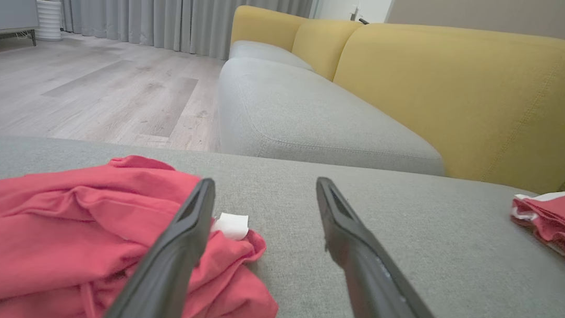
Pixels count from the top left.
Q1. Looking at this photo, would you say the grey seat at x=295, y=112 is nearer to the camera than the spot at pixel x=303, y=209?
A1. no

Q2. Does the spot at pixel x=173, y=288 appear closer to the camera than the spot at pixel x=321, y=259 in this picture?
A2. yes

Q3. what depth is the spot at pixel x=484, y=87 at
Measure in m. A rough figure will do.
A3. 0.69 metres

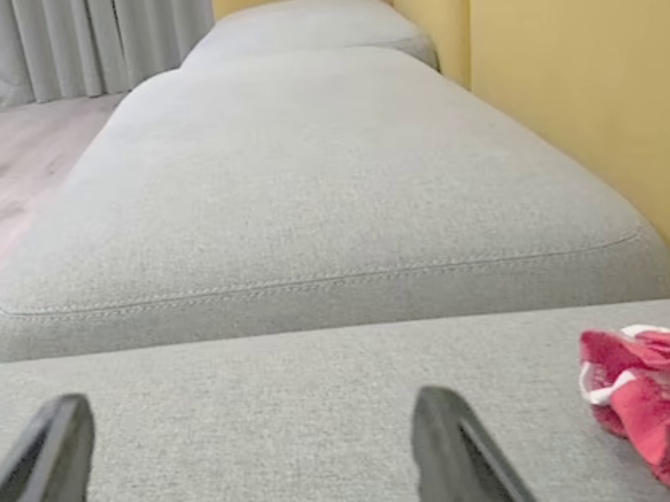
Q4. Looking at this photo, would you say the spot at pixel x=480, y=61 is nearer to the camera than the spot at pixel x=612, y=283?
A4. no

Q5. Does the spot at pixel x=44, y=271 appear closer to the camera than the spot at pixel x=350, y=407 in this picture?
A5. no

Q6. what depth is the spot at pixel x=567, y=272 at
Measure in m. A rough figure will do.
A6. 0.62 metres

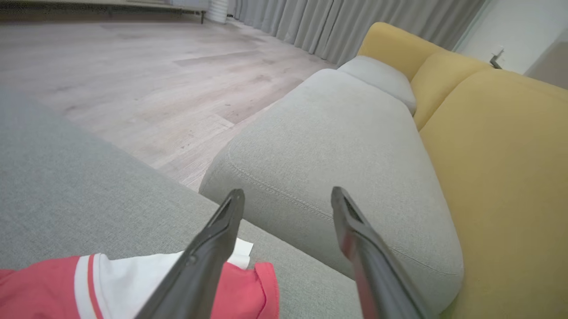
Q7. Looking at this photo, would you say the yellow backrest at x=510, y=177 is nearer to the camera than the spot at pixel x=110, y=85?
A7. yes

Q8. Does the spot at pixel x=117, y=210 appear closer to the camera than the spot at pixel x=128, y=303 in this picture?
A8. no

Q9. what depth is the spot at pixel x=194, y=124 at
Measure in m. A rough figure will do.
A9. 1.02 metres

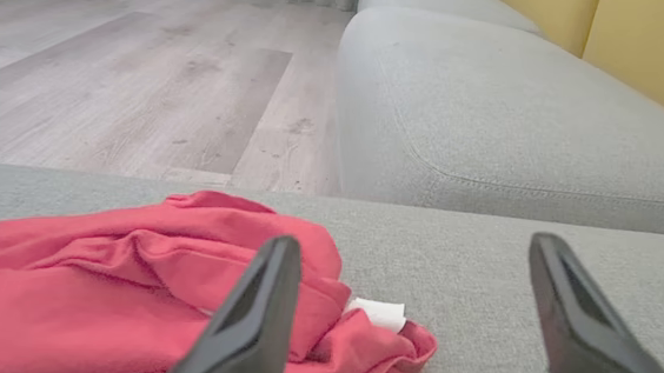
Q10. Looking at this photo, would you say the garment at x=103, y=358 is nearer to the camera than the spot at pixel x=354, y=51?
A10. yes

Q11. Does the spot at pixel x=253, y=220 appear closer to the camera than the spot at pixel x=159, y=11 in this picture?
A11. yes

Q12. what depth is the spot at pixel x=48, y=164 at
Measure in m. A rough figure will do.
A12. 1.22 metres

